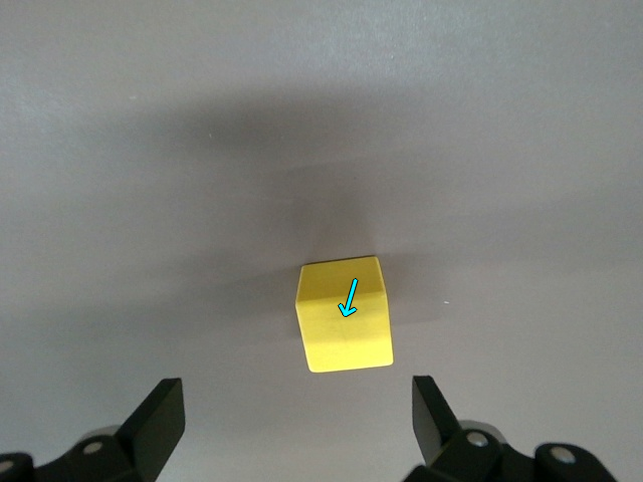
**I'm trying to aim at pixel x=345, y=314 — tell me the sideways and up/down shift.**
2.2 centimeters to the right and 1.7 centimeters up.

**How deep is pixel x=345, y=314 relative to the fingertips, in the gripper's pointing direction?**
Approx. 4.3 centimeters.

